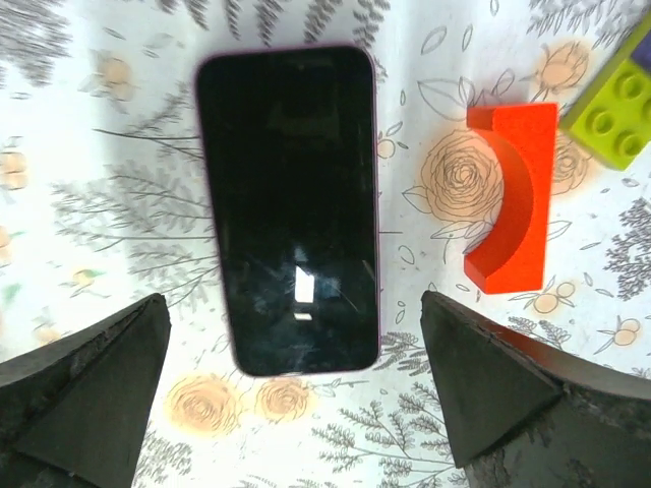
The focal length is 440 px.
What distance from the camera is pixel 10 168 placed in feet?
0.59

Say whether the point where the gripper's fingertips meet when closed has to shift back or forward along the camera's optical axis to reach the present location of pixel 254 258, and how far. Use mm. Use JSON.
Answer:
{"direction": "forward", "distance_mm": 44}

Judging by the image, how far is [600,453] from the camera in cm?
6.4

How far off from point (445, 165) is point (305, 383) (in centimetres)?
12.6

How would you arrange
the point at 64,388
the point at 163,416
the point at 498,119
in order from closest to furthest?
the point at 64,388 < the point at 498,119 < the point at 163,416

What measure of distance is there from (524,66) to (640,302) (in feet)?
0.43

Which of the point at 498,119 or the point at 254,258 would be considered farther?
the point at 254,258

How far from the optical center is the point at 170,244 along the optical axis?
196 mm

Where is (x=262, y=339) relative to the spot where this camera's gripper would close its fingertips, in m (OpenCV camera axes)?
(-0.019, 0.025, 0.056)

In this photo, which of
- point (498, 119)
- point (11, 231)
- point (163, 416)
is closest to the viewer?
point (498, 119)

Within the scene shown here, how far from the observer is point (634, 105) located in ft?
0.60

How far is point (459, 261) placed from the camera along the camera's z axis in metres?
0.21

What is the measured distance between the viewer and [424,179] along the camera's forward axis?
0.644 ft

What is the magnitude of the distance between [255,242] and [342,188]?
0.04 metres

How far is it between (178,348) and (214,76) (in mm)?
128

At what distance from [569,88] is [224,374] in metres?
0.20

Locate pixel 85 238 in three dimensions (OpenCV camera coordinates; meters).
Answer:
(-0.109, -0.003, 0.192)

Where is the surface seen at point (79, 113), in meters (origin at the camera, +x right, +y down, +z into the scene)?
(-0.102, -0.054, 0.176)

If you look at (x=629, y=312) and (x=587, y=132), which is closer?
(x=587, y=132)

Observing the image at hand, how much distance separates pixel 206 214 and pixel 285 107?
2.29 inches

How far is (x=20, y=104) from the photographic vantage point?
0.17 meters

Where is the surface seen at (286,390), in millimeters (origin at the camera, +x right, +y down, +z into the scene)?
(-20, 75, 224)

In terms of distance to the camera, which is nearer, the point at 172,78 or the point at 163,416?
the point at 172,78

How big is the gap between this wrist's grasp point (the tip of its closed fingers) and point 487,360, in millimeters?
68

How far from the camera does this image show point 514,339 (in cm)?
10.3

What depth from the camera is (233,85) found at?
170mm

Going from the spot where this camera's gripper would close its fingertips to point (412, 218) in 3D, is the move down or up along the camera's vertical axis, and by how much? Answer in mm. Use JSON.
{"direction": "up", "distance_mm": 32}
